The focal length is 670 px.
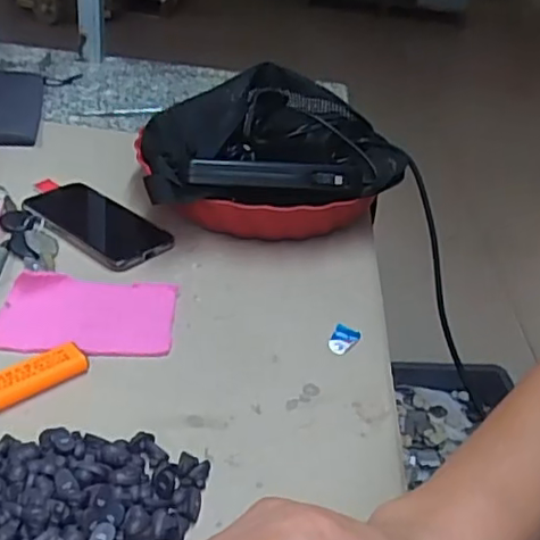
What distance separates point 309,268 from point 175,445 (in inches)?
9.13

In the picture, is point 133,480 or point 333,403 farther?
point 333,403

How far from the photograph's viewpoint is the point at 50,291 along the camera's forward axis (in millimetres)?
499

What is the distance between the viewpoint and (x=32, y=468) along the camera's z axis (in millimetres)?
365

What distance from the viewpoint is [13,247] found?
55.6cm

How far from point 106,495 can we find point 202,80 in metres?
0.751

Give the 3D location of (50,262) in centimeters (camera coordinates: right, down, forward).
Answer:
(-17.9, -0.7, 54.7)

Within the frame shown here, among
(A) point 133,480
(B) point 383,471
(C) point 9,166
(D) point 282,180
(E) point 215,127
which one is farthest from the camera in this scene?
(C) point 9,166

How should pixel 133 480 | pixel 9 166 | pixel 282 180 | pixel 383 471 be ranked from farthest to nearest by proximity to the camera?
pixel 9 166, pixel 282 180, pixel 383 471, pixel 133 480

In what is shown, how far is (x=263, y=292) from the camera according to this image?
543mm

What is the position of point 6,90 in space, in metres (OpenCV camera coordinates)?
(-0.343, -0.233, 0.862)

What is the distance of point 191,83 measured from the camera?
97.0cm

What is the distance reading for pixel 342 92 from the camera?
0.982 metres

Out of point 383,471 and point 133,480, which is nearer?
point 133,480

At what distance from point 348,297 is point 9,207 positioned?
326 millimetres

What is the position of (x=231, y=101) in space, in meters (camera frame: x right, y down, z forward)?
(-0.041, -0.179, 0.709)

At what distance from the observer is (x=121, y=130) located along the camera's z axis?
804 millimetres

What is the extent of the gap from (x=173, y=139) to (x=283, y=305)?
223 millimetres

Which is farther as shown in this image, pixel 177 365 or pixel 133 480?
pixel 177 365

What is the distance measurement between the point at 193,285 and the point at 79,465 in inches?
7.82

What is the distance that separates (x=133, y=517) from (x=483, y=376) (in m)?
1.237

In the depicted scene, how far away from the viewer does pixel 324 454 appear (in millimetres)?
413

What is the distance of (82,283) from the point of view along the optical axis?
1.691ft
